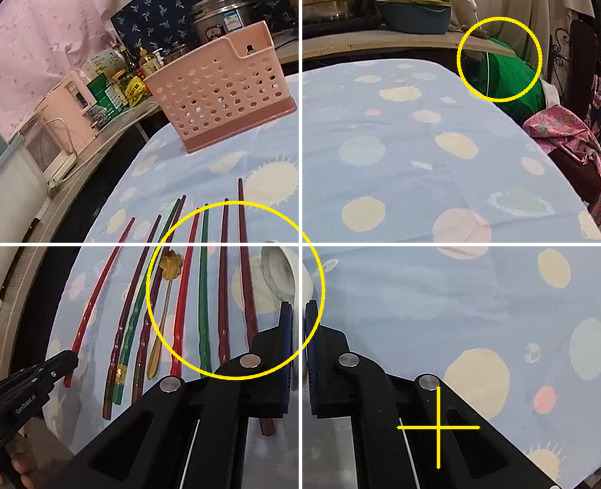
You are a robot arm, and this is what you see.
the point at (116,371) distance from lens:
17.2 cm.
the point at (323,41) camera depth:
53.9 cm.
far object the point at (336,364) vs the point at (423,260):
The point at (423,260).
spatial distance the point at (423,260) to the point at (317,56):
55.7 cm.
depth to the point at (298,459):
11.0 cm.
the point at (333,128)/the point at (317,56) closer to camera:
The point at (333,128).
